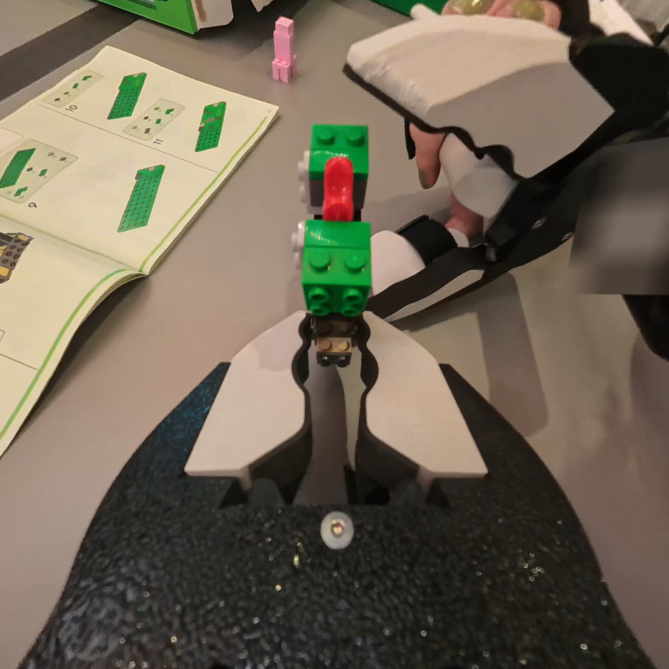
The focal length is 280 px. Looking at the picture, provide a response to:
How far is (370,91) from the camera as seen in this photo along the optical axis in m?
0.069

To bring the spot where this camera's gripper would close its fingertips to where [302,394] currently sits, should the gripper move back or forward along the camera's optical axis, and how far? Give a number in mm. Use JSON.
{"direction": "back", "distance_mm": 62}

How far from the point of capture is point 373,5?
0.372m

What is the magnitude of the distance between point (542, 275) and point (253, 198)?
238 mm

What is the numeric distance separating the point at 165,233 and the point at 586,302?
1.043ft

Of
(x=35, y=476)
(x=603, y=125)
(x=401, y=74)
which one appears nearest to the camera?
(x=401, y=74)

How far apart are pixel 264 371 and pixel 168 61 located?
1.189 ft

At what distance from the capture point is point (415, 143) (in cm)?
15.8

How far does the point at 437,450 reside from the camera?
6.8 centimetres

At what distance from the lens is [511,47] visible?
68 millimetres

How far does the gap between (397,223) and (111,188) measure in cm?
21.6

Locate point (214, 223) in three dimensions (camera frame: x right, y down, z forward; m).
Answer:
(-0.089, -0.082, 0.207)

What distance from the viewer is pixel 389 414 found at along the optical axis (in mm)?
76

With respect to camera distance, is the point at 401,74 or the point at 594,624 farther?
the point at 401,74

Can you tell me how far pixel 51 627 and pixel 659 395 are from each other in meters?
0.305

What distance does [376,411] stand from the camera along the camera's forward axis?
77 mm

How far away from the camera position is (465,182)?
14.3cm

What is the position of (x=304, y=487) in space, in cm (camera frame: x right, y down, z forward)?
(-1.6, 8.1, 14.8)

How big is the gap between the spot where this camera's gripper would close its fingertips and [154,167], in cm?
20.0

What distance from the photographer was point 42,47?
0.857ft

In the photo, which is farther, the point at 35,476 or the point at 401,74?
the point at 35,476

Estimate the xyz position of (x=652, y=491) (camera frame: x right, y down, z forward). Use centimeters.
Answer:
(18.9, 9.3, 16.7)

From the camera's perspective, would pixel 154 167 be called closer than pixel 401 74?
No

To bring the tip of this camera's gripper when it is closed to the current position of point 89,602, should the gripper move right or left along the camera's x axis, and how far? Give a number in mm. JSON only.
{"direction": "left", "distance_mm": 39}

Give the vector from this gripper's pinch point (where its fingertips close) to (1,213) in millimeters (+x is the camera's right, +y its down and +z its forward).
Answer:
(-221, -71, 42)

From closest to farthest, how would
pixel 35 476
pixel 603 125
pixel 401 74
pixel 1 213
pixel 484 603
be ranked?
pixel 484 603 → pixel 401 74 → pixel 603 125 → pixel 35 476 → pixel 1 213
